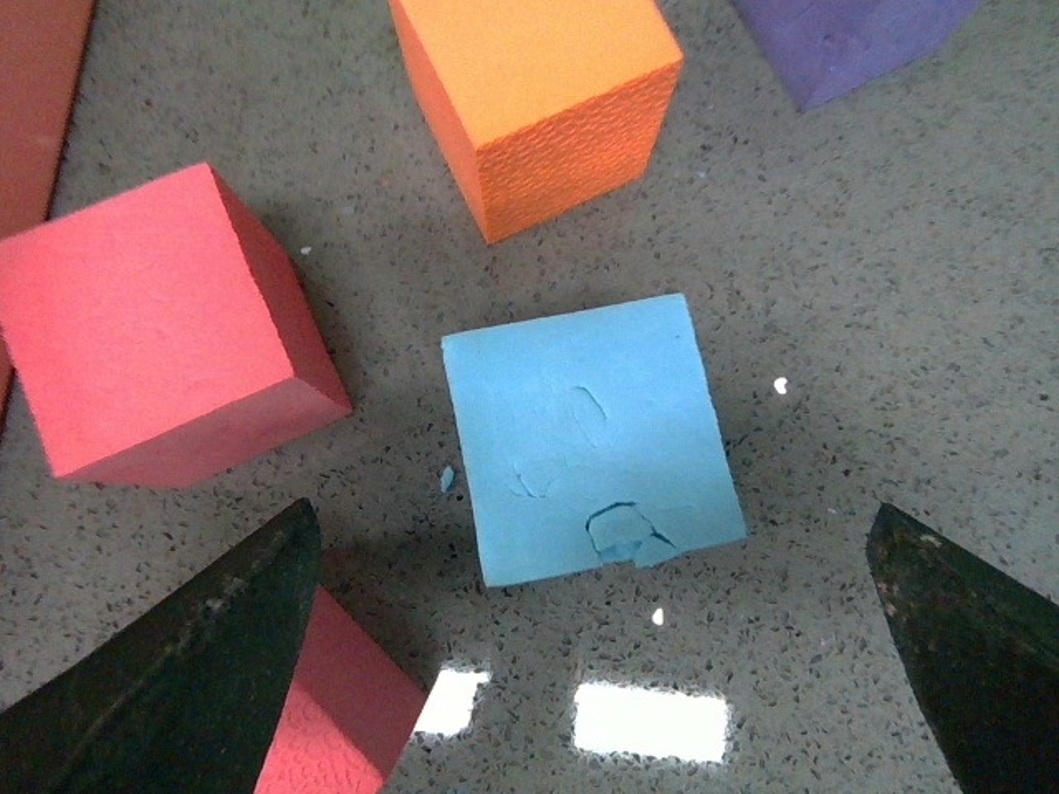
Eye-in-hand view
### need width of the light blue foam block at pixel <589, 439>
56 millimetres

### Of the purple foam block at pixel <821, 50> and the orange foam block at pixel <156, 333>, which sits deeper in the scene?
The more distant is the purple foam block.

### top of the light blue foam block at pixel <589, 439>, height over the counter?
It reaches 62 millimetres.

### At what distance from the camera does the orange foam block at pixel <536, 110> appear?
Looks like 155 millimetres.

